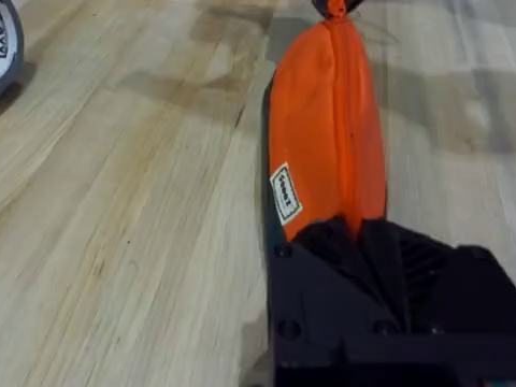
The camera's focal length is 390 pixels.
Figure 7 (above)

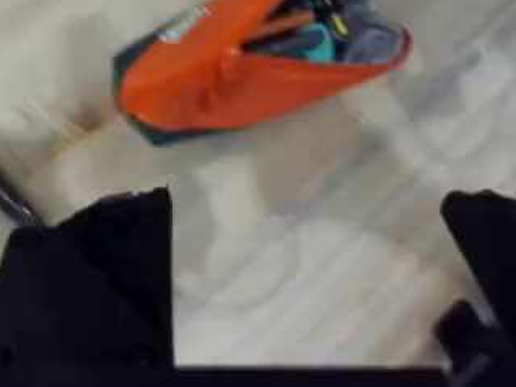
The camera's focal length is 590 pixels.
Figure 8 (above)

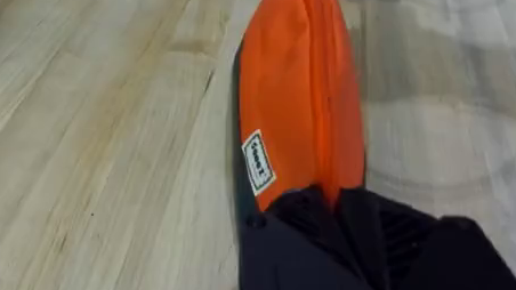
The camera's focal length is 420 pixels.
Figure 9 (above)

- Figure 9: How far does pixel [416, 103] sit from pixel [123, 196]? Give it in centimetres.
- About 25.5 centimeters.
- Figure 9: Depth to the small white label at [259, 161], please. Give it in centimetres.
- That's 24.8 centimeters.
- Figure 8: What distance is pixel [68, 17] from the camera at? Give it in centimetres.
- It's about 41.8 centimeters away.
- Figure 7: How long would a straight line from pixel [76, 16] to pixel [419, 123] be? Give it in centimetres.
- It's about 38.4 centimeters.
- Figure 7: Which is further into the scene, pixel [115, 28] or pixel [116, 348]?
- Looks like pixel [115, 28].
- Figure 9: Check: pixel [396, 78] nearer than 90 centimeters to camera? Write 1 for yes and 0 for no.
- 1
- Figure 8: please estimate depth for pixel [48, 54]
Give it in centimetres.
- 41.0 centimeters.
